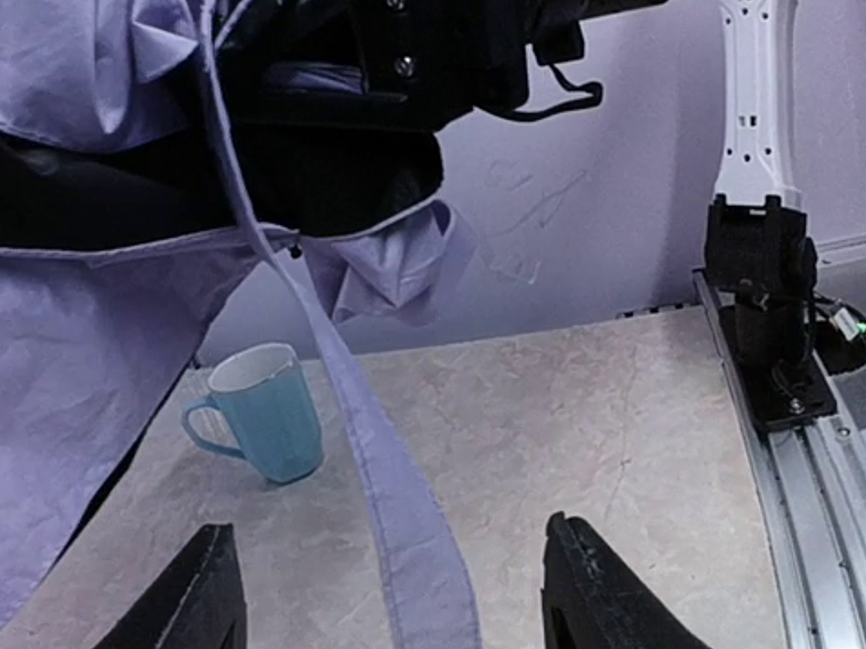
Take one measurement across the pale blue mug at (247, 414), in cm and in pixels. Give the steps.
True size: about 11.7 cm
Endpoints: (229, 359), (270, 480)
Size in the image = sqrt((270 - 229)^2 + (480 - 359)^2) = 128 px
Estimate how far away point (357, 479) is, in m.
0.53
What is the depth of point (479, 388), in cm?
62.4
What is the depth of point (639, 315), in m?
0.68
